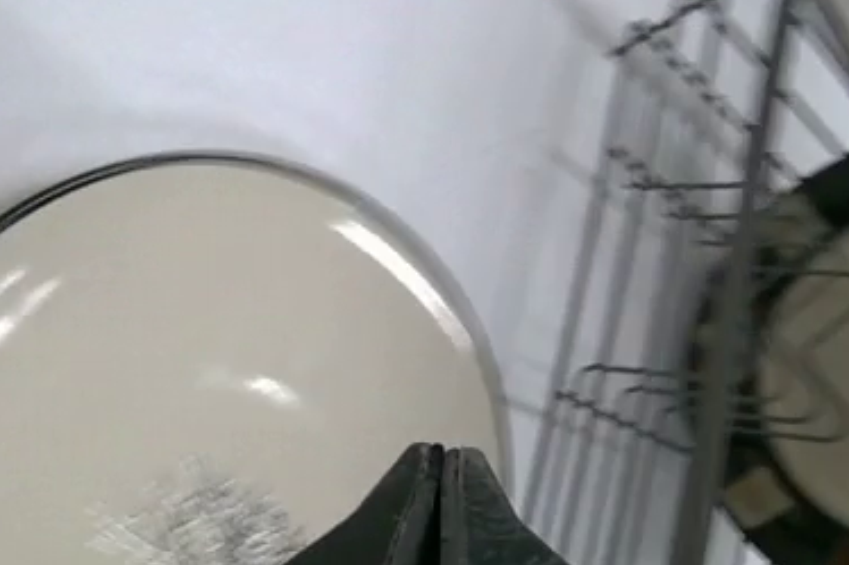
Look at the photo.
The lateral move that lines the hand up with the plate seen at (169, 368) is 8.6 cm to the left.
Along the gripper's pointing direction, the plate seen at (169, 368) lies ahead of the fingertips by 8.5 cm.
